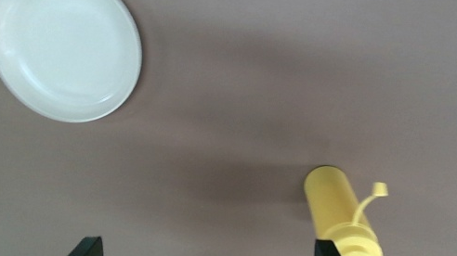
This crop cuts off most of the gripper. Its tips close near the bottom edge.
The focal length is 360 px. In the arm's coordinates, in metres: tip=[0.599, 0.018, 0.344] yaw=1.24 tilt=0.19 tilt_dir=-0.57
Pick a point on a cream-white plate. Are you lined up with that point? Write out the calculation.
Cream-white plate: at (64, 39)
Going straight down, the gripper lands at: (236, 85)
Offset right in the image ≈ -0.230 m
Offset up in the image ≈ 0.065 m
Image right, in the arm's axes = (cos(yaw), sin(yaw)) = (cos(1.24), sin(1.24)) = (0.325, 0.946)
Image up, in the arm's axes = (-sin(yaw), cos(yaw)) = (-0.946, 0.325)
Move = offset right × image right + offset up × image up = -0.230 × (0.325, 0.946) + 0.065 × (-0.946, 0.325) = (-0.136, -0.196) m
Goal = tip + move = (0.599, 0.018) + (-0.136, -0.196) = (0.463, -0.178) m
Distance to move = √((-0.136)² + (-0.196)²) = 0.239 m
Lined up (within 0.02 m)? 0.239 ≥ 0.02, so no
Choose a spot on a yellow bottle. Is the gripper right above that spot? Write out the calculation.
Yellow bottle: at (339, 220)
Going straight down, the gripper lands at: (236, 85)
Offset right in the image ≈ 0.115 m
Offset up in the image ≈ -0.118 m
Image right, in the arm's axes = (cos(yaw), sin(yaw)) = (cos(1.24), sin(1.24)) = (0.325, 0.946)
Image up, in the arm's axes = (-sin(yaw), cos(yaw)) = (-0.946, 0.325)
Move = offset right × image right + offset up × image up = 0.115 × (0.325, 0.946) + (-0.118) × (-0.946, 0.325) = (0.149, 0.070) m
Goal = tip + move = (0.599, 0.018) + (0.149, 0.070) = (0.748, 0.088) m
Distance to move = √(0.149² + 0.070²) = 0.165 m
Lined up (within 0.02 m)? 0.165 ≥ 0.02, so no
